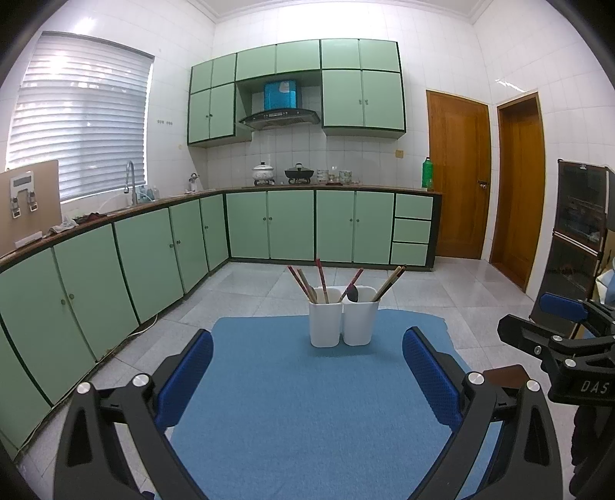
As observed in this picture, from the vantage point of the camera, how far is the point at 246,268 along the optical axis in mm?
2266

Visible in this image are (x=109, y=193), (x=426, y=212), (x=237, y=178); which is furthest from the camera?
(x=237, y=178)

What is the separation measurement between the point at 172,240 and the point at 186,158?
1308mm

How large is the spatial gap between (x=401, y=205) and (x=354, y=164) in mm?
778

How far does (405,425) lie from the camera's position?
0.30 metres

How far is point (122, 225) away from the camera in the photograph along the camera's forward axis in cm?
104.7

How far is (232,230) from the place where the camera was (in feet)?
7.67

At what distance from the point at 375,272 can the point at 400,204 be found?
0.66 meters

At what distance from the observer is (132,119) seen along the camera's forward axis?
1355 mm

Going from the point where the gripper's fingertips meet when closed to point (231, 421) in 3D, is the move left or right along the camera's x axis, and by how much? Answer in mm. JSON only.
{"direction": "left", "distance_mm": 125}

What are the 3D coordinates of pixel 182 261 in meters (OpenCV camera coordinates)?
(-0.946, -0.001, 1.612)

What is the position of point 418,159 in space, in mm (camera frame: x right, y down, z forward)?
(1226, -1117, 2209)

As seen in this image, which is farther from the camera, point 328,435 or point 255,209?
point 255,209

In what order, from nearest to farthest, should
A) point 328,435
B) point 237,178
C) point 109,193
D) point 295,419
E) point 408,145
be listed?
point 328,435 → point 295,419 → point 109,193 → point 408,145 → point 237,178

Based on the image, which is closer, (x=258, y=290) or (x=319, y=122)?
(x=258, y=290)

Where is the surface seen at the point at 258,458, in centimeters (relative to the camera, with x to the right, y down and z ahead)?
(-7.2, 29.2, 25.3)

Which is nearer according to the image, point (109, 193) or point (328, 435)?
point (328, 435)

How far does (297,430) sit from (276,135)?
8.974 feet

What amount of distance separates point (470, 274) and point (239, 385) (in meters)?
2.44

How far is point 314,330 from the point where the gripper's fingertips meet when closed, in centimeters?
38.1

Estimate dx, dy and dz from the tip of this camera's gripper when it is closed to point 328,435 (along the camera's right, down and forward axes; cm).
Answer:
(3.4, 24.0, 16.6)

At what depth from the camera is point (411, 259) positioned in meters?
2.10

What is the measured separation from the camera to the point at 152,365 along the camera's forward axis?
0.98m

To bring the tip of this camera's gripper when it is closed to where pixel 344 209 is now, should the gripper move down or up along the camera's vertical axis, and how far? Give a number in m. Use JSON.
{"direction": "up", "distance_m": 0.501}

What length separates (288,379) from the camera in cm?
41.9

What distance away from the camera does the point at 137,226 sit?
1.16 metres

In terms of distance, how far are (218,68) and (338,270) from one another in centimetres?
256.5
